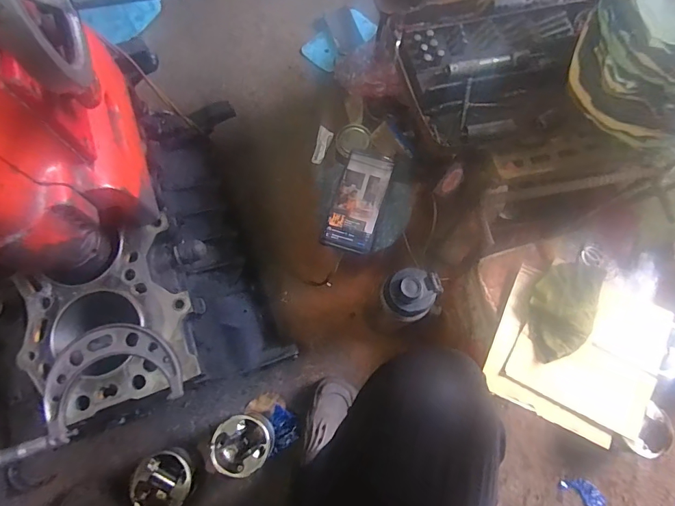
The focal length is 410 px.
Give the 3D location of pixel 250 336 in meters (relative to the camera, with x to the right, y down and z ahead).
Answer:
(-0.138, 0.132, 0.647)

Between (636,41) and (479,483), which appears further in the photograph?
(636,41)

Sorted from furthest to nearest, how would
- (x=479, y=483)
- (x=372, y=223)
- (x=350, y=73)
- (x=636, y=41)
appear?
(x=350, y=73) → (x=372, y=223) → (x=636, y=41) → (x=479, y=483)

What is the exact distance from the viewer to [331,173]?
66.4 centimetres

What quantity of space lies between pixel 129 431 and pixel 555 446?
75.8 cm

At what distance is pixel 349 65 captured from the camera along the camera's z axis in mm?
837

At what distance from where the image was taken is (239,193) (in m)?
0.809

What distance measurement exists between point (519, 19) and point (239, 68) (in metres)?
0.637

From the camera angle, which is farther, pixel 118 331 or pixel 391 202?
pixel 391 202

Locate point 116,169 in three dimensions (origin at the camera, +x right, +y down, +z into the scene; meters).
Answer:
(-0.225, -0.085, 0.413)

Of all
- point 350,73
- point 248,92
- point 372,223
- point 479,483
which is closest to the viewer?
point 479,483

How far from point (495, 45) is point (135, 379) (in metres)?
0.574

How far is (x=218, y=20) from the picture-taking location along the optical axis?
97.4cm

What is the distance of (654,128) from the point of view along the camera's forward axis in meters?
0.445

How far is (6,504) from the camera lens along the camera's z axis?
0.663m

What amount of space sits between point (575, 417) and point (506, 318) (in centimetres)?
16.1

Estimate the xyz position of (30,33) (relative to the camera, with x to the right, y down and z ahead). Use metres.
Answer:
(-0.171, -0.122, 0.227)

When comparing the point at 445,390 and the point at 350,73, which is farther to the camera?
the point at 350,73

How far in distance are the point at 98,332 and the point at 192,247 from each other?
14.0 centimetres

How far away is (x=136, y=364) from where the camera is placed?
17.26 inches

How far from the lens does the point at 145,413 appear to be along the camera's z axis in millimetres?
706

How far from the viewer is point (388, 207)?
2.107 feet

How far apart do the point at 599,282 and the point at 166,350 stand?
0.612m
